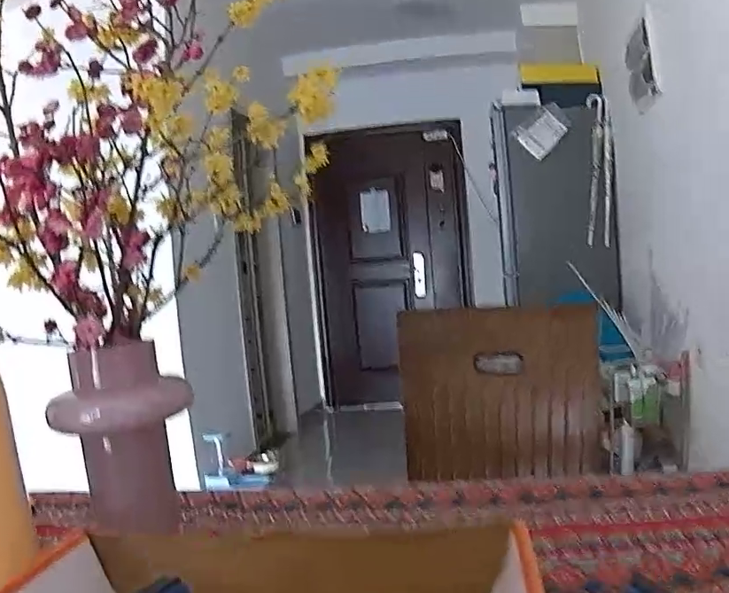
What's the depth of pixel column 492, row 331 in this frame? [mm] 1249 mm.
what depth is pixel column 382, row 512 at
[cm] 63.7 cm.
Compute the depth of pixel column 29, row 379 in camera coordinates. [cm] 290.2 cm.
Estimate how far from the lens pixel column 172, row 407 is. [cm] 58.5 cm.
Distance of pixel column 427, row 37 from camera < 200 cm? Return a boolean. False
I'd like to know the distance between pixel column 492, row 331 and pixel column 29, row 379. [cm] 251.6 cm.
